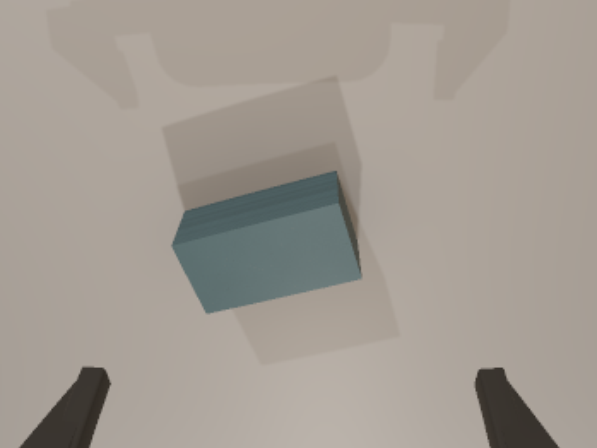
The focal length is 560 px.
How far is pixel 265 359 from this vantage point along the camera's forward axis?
0.27m

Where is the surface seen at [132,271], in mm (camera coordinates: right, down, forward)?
(-74, 21, 243)

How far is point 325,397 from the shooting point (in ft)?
0.93

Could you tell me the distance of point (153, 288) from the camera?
0.25m

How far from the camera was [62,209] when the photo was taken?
22.7 centimetres

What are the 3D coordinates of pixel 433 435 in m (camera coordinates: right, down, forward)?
(0.078, 0.122, 0.301)

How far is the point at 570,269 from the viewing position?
237 mm

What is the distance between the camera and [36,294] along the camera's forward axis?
0.25 metres

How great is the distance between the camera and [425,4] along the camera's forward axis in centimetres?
18.0

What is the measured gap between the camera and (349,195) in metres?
0.22

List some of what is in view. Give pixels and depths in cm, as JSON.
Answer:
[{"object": "block", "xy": [269, 243], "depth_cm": 20.3}]
